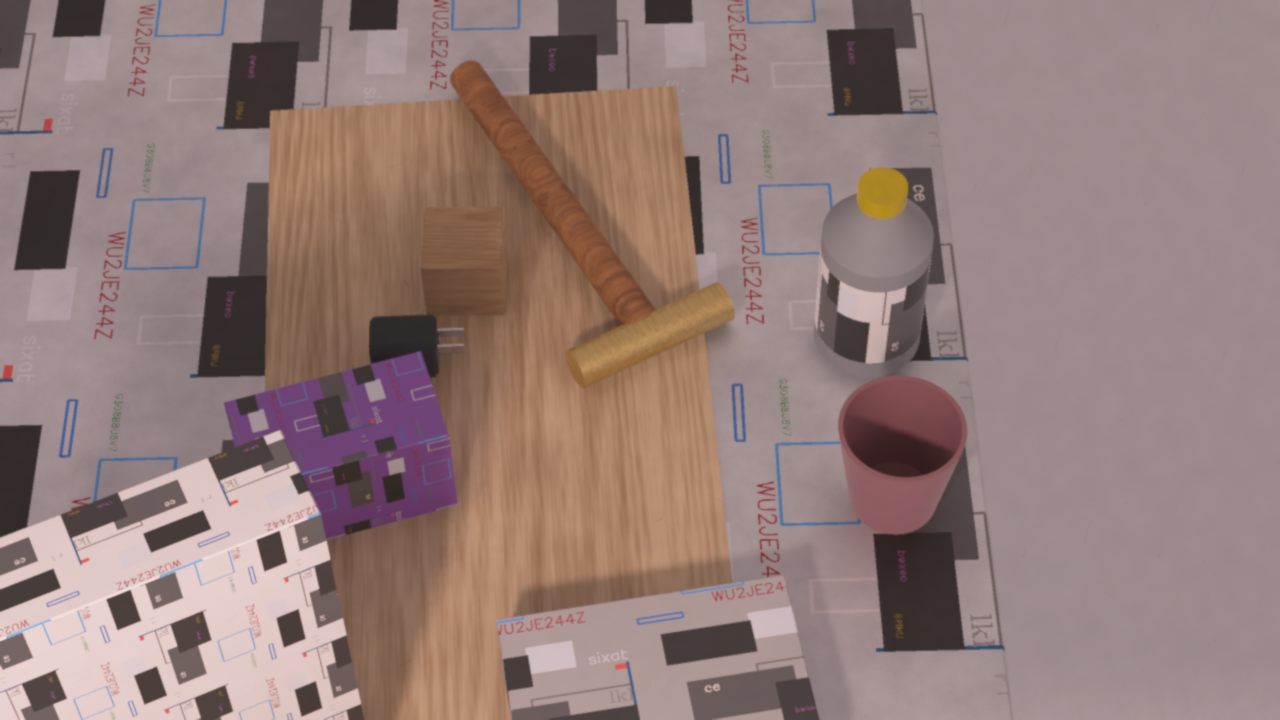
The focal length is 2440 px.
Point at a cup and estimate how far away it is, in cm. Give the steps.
Position in the image: (899, 445)
Edges: (893, 376), (919, 527)
Apparent size = √((919 − 893)² + (527 − 376)²) = 153 px
Physical size ≈ 9.3 cm
Distance from the camera = focal length × physical size ÷ apparent size = 2440 × 9.3 ÷ 153 = 148.3 cm
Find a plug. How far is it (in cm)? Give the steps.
Position in the image: (411, 339)
Edges: (369, 346), (464, 346)
Apparent size = 464 − 369 = 95 px
Physical size ≈ 6.0 cm
Distance from the camera = focal length × physical size ÷ apparent size = 2440 × 6.0 ÷ 95 = 154.1 cm
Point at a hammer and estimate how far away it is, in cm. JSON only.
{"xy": [589, 248], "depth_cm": 158.8}
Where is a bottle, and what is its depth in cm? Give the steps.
Position in the image: (873, 277)
Edges: (819, 265), (927, 278)
Apparent size = √((927 − 819)² + (278 − 265)²) = 109 px
Physical size ≈ 6.7 cm
Distance from the camera = focal length × physical size ÷ apparent size = 2440 × 6.7 ÷ 109 = 150.0 cm
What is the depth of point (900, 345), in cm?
153.9
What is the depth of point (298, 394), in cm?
145.8
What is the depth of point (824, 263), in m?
1.500
